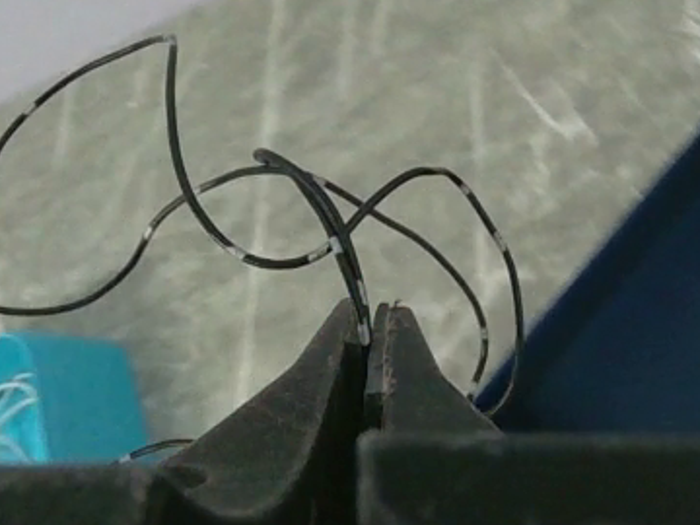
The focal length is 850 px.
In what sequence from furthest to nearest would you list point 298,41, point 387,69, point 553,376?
point 298,41 > point 387,69 > point 553,376

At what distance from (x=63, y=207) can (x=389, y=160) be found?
20.8 cm

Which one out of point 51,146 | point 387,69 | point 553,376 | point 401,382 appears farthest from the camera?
point 51,146

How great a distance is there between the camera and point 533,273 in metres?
0.34

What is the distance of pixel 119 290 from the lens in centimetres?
45.4

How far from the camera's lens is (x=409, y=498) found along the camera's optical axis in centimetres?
3.3

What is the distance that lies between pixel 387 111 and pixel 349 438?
0.31 m

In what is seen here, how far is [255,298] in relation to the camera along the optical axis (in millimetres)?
407

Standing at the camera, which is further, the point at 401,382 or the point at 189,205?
the point at 189,205

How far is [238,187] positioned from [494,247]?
0.465 ft

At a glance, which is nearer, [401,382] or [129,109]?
[401,382]

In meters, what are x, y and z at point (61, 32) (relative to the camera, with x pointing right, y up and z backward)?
(-0.160, 0.129, -0.475)

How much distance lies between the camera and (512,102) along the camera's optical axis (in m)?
0.36

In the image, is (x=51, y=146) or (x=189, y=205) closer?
(x=189, y=205)

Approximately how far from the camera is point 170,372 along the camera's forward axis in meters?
0.43

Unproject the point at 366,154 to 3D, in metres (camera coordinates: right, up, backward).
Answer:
(0.008, 0.050, -0.389)

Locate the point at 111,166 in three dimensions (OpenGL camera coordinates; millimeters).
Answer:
(-131, 54, -473)

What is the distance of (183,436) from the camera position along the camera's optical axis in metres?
0.41

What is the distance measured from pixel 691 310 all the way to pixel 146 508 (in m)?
0.30

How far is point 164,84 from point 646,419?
1.002 ft

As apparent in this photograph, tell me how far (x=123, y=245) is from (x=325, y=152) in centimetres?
13.0

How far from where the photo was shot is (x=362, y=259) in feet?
1.25

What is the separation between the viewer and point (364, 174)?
388mm
